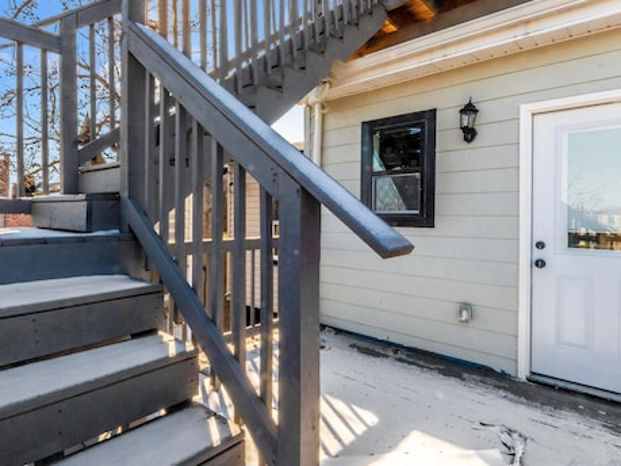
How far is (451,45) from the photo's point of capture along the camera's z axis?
10.5ft

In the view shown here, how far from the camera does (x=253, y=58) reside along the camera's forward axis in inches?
87.8

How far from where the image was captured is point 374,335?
401 cm

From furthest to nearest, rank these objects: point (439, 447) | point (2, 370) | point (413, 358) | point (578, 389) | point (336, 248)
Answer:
point (336, 248) → point (413, 358) → point (578, 389) → point (439, 447) → point (2, 370)

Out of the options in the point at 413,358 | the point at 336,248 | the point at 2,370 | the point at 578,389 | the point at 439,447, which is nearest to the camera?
the point at 2,370

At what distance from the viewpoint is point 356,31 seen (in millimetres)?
2975

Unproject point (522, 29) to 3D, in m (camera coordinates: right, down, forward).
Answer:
(1.46, -1.42, 2.94)

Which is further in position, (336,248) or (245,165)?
(336,248)

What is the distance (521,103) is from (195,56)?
2.41 metres

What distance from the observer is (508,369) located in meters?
3.27

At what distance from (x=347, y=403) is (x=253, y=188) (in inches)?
246

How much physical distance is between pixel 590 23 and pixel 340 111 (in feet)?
6.79

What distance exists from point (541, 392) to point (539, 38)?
2.46 m

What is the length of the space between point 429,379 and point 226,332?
173 centimetres

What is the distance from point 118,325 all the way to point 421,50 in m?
2.99

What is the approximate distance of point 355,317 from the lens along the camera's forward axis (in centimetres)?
414

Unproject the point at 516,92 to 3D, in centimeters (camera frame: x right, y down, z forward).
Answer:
(155, -107, 322)

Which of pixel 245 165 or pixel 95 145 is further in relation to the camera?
pixel 95 145

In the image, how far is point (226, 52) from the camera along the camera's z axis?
211cm

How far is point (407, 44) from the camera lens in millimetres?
3307

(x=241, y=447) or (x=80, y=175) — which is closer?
(x=241, y=447)

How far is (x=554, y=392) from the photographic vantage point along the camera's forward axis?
300 centimetres

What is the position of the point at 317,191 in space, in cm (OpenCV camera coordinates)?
(1, -10, 103)
